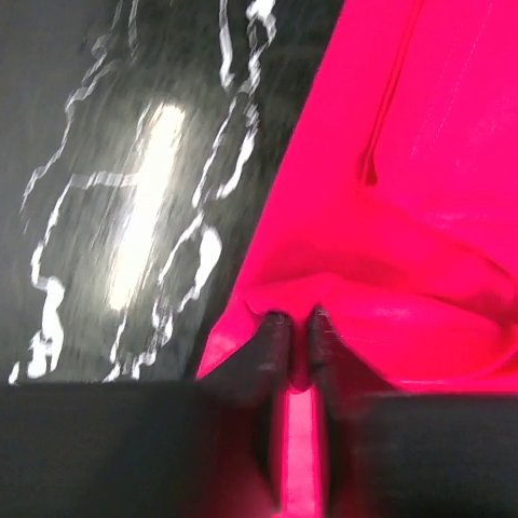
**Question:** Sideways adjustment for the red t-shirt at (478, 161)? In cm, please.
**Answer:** 6.5 cm to the right

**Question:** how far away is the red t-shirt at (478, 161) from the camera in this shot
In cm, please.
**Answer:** roughly 15.4 cm

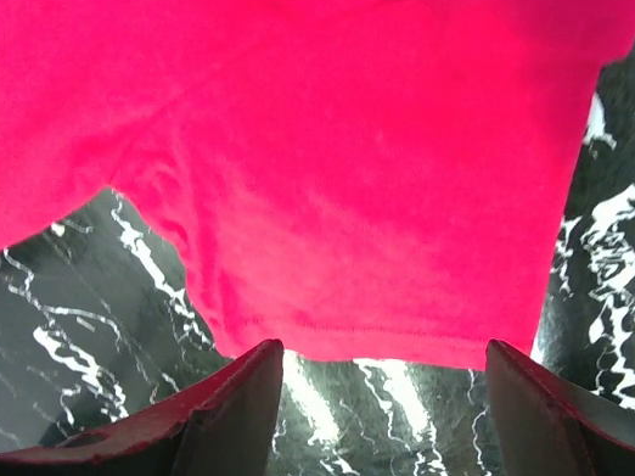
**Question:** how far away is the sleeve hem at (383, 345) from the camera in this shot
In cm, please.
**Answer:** roughly 24.7 cm

